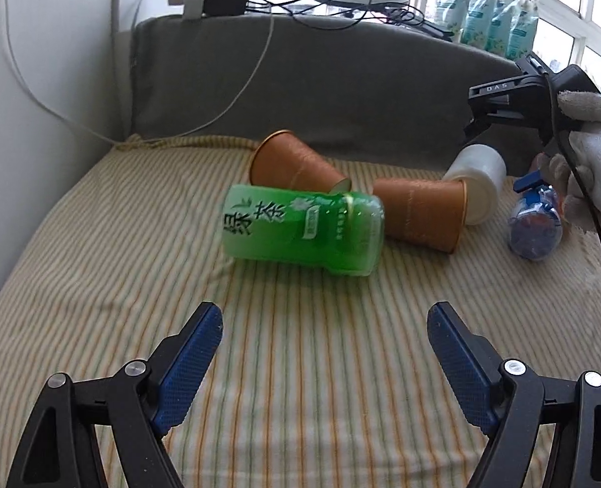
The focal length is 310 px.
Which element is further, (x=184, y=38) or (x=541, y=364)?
(x=184, y=38)

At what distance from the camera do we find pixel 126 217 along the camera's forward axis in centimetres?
28.8

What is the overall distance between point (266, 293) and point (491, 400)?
187 mm

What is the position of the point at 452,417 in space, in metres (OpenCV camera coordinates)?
(0.094, 0.114, 0.155)

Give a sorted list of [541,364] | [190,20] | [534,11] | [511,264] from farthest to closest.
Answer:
[534,11], [190,20], [511,264], [541,364]

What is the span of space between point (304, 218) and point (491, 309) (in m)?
0.179

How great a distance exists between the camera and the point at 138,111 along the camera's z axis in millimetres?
426

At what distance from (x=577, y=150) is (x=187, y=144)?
48.5cm

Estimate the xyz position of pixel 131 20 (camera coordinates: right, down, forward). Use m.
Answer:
(-0.308, -0.378, 0.362)

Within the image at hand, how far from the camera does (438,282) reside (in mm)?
250

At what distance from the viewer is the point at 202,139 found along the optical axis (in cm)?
42.8

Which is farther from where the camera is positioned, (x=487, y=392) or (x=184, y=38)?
(x=184, y=38)

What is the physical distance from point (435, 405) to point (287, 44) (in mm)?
446

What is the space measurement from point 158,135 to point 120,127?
9.5 centimetres

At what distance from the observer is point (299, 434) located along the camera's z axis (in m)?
0.150

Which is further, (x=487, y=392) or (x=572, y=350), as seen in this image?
(x=572, y=350)

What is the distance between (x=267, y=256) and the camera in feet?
0.756

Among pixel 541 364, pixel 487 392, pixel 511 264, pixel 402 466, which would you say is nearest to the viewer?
pixel 487 392

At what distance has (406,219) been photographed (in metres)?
0.257

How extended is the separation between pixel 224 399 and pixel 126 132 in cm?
49.7

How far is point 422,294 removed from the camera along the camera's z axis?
238 millimetres

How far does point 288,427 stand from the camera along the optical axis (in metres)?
0.154

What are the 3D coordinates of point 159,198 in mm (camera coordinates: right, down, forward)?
(-160, -49, 317)
